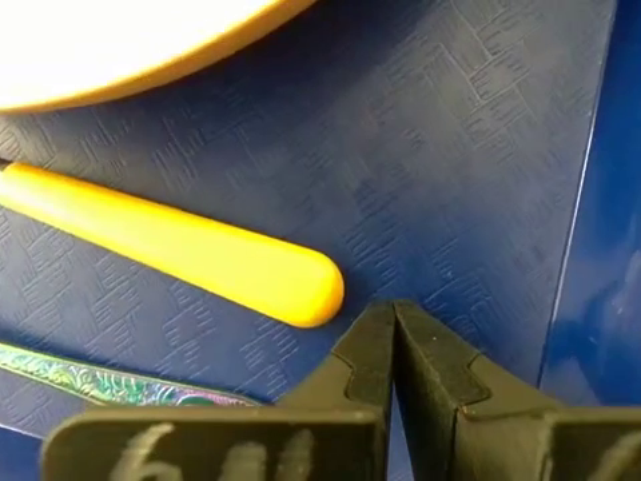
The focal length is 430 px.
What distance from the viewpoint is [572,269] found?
0.103 metres

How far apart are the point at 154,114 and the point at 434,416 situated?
10.7cm

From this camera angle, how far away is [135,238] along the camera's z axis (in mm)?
117

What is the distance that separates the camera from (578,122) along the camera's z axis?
10.2 centimetres

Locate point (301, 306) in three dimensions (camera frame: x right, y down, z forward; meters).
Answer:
(-0.004, 0.016, 0.108)

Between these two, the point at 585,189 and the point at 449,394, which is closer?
the point at 449,394

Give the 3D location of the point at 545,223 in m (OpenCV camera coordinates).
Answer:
(0.057, -0.004, 0.104)

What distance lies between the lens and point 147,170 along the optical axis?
0.127 metres

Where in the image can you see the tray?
[500,147]

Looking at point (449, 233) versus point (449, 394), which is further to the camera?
point (449, 233)

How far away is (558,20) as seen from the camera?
103 millimetres

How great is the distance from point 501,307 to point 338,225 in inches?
1.88

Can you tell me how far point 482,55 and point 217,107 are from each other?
7.2 centimetres

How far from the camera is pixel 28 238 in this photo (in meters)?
0.133

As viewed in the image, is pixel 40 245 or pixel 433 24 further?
pixel 40 245

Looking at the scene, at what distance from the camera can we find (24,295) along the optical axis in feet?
0.443

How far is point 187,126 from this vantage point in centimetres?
12.5
